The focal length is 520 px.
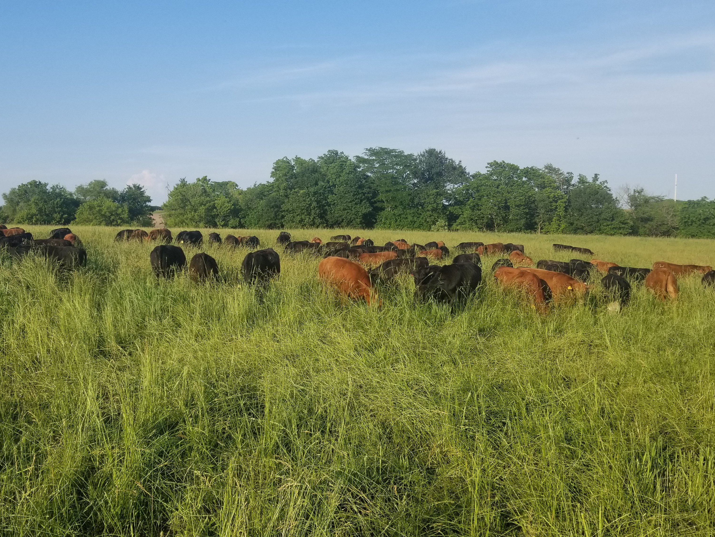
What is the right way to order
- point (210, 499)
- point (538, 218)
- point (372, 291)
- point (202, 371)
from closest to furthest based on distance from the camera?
point (210, 499) → point (202, 371) → point (372, 291) → point (538, 218)

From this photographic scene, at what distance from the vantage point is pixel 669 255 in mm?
22721

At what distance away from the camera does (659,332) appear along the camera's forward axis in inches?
291

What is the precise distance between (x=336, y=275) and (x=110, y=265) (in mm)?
4941

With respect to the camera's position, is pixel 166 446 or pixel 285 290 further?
pixel 285 290

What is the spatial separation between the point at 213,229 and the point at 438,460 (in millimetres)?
42279

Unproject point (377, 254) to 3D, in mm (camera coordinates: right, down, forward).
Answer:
(543, -421, 15461)

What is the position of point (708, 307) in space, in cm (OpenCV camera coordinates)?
(595, 66, 950)

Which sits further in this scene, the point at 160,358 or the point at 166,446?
the point at 160,358

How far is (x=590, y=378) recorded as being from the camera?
17.1 feet

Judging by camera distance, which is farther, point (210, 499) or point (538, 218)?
point (538, 218)

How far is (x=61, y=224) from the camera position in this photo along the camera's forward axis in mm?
42703

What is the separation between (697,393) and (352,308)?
4083 millimetres

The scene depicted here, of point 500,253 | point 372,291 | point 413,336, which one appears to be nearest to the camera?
point 413,336

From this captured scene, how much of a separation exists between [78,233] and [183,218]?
3429 cm

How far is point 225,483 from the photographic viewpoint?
3157mm

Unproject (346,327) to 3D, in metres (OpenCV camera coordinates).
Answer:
(-0.14, 0.74, 6.61)

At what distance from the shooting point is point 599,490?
3.27 metres

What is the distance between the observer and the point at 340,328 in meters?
6.37

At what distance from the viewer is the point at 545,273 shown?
1004cm

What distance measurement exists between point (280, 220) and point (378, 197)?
1162 centimetres

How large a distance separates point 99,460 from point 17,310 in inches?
153

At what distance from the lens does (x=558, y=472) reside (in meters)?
3.48
